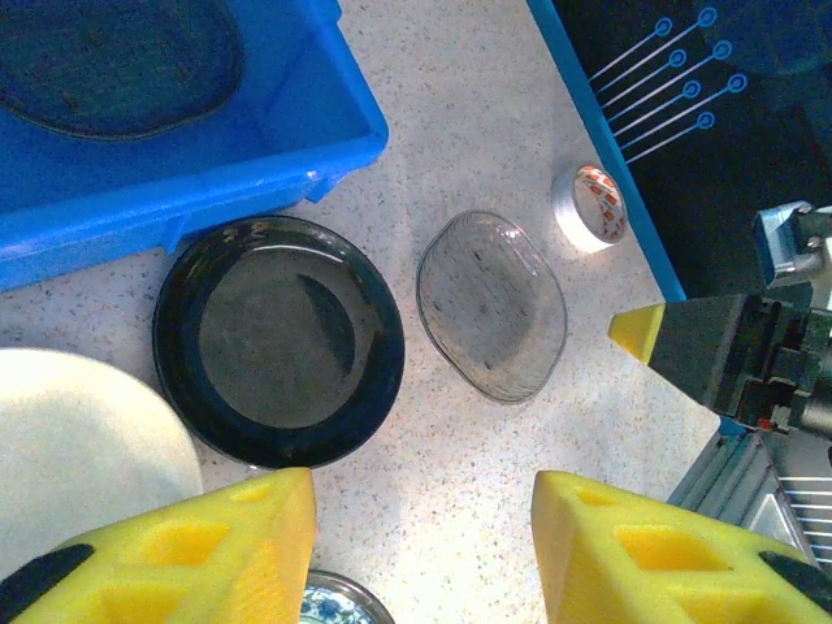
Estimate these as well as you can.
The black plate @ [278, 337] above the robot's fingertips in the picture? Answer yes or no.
Yes.

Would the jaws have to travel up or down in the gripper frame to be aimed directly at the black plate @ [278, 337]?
For pointing at the black plate @ [278, 337], the required vertical shift in the gripper frame is down.

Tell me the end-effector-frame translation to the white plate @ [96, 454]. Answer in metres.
In the end effector's own frame, reaching the white plate @ [96, 454] takes a move of 0.157 metres left, 0.098 metres down and 0.113 metres forward.

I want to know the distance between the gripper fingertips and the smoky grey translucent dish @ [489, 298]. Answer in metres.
About 0.331 metres.

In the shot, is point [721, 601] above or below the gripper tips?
Point [721, 601] appears below the gripper tips in the shot.

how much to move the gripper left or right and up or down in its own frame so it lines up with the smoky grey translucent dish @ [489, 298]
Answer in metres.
Move the gripper 0.053 metres right and 0.106 metres down.

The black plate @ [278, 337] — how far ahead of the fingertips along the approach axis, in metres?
0.194 metres in the pointing direction.

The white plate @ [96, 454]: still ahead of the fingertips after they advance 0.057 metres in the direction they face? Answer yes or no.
Yes

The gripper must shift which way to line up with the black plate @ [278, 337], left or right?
I'd say left.

